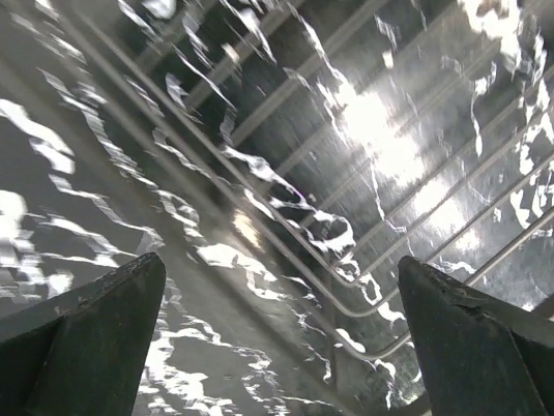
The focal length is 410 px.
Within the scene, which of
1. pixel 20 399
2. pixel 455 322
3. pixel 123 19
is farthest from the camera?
pixel 123 19

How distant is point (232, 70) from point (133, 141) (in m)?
0.073

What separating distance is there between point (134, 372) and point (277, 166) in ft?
0.499

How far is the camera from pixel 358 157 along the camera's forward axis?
0.243 meters

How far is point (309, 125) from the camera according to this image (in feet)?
0.788

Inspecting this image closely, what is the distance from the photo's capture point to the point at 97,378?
96mm

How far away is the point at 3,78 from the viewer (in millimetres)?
238

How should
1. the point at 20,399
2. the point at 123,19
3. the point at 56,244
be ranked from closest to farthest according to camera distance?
the point at 20,399, the point at 123,19, the point at 56,244

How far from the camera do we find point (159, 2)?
0.750 ft

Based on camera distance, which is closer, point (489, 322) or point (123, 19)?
point (489, 322)

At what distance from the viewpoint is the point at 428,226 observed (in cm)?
25.1

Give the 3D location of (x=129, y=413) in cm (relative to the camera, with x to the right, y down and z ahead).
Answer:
(-4.3, 6.0, 11.7)

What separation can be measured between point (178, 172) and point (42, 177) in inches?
3.29

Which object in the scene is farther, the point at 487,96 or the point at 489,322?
the point at 487,96

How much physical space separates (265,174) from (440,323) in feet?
0.510

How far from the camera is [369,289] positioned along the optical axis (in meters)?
0.260

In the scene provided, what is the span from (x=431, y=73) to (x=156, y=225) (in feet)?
0.619

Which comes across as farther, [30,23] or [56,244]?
[56,244]

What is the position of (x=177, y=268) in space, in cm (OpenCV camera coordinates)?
(-6.3, 3.9, 25.9)

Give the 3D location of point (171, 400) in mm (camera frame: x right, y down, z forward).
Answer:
(-73, 133, 278)

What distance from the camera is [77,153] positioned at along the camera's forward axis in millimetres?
246

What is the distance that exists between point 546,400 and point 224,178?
0.669 feet

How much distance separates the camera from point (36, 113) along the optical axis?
0.242 meters
